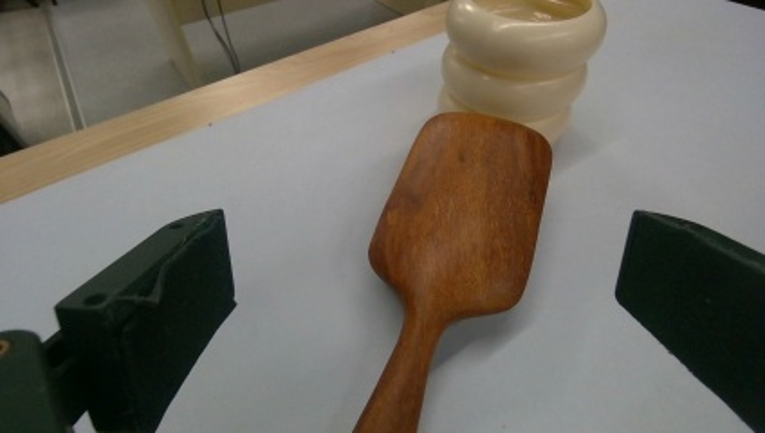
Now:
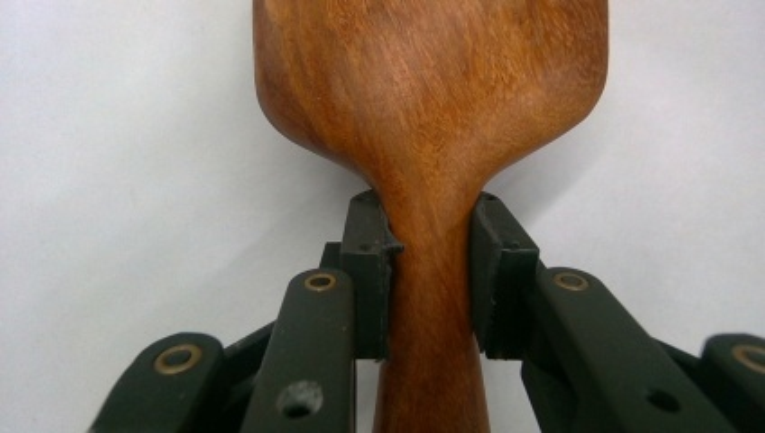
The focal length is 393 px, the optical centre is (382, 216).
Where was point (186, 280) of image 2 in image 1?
[272, 383]
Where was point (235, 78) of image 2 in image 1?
[320, 262]
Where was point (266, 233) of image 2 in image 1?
[325, 360]
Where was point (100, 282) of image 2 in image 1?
[220, 377]
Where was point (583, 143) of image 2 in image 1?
[531, 326]
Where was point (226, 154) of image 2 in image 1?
[309, 307]
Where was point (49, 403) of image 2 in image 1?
out of view
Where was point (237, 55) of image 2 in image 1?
[324, 248]
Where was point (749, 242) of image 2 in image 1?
[641, 407]
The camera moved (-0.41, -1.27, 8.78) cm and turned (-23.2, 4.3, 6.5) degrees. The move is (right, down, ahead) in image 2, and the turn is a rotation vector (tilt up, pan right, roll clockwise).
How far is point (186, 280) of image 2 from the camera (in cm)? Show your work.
Match in image 1: (272, 383)
Lens distortion: small
Without the rotation = (272, 383) rotated by (23.2, -4.3, -6.5) degrees = (260, 229)
Shift in x = 260 - 186 = 74 px
Pixels from centre = 260 - 382 = -122 px
Depth = (focal length * move right - pixels from centre * move ahead) / shift = (393 * (-0.41) - (-122) * 8.78) / 74 = (-161.13 - (-1071.16)) / 74 = 910.03 / 74 = 12.3 cm
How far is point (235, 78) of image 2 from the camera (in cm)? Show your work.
Match in image 1: (320, 262)
Lens distortion: small
Without the rotation = (320, 262) rotated by (23.2, -4.3, -6.5) degrees = (283, 108)
Shift in x = 283 - 235 = 48 px
Pixels from centre = 283 - 382 = -99 px
Depth = (focal length * move right - pixels from centre * move ahead) / shift = (393 * (-0.41) - (-99) * 8.78) / 48 = (-161.13 - (-869.22)) / 48 = 708.09 / 48 = 14.8 cm
